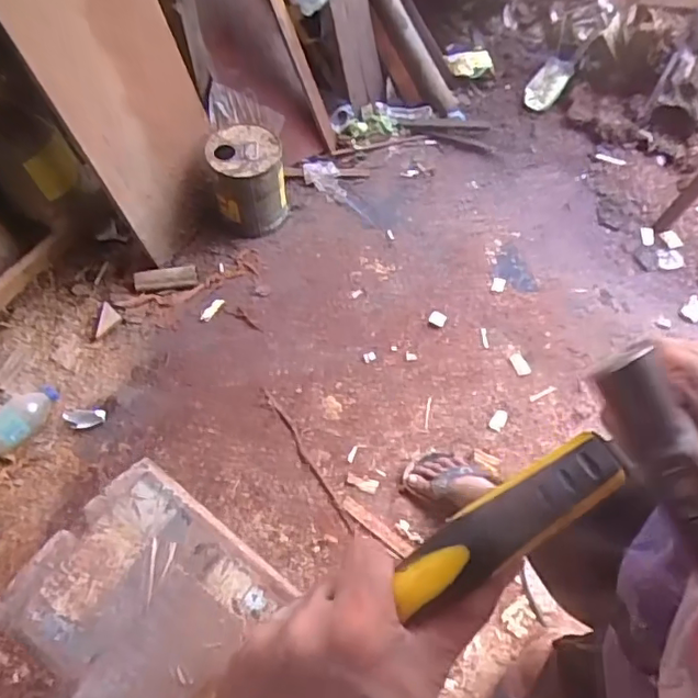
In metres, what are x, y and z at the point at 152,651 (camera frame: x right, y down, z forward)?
(-0.095, 0.147, 0.296)

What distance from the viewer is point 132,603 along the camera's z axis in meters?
0.374

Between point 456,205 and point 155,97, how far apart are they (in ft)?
2.474

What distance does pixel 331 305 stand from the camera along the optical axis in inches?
55.61

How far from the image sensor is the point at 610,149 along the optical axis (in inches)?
64.62

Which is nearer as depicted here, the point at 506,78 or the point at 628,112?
the point at 628,112

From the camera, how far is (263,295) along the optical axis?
142.8 centimetres

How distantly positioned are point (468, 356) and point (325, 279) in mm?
376

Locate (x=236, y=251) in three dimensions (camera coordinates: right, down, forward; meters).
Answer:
(-0.277, -0.239, 1.504)

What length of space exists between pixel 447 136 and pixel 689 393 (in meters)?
1.498

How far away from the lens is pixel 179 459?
4.150 ft

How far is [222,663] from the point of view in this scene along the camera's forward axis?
0.971 feet

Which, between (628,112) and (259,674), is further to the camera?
(628,112)

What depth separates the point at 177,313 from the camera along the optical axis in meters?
1.415

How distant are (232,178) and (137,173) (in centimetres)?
19.9

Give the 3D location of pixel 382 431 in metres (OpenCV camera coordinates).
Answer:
(0.070, 0.174, 1.284)

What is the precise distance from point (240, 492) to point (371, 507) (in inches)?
10.36

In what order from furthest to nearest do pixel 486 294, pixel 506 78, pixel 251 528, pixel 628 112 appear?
1. pixel 506 78
2. pixel 628 112
3. pixel 486 294
4. pixel 251 528

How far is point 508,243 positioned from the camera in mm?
1518

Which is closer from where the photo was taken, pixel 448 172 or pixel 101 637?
pixel 101 637

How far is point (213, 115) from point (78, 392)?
0.780m

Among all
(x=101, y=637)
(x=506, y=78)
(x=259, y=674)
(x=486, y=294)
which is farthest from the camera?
(x=506, y=78)

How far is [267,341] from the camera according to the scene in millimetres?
1381
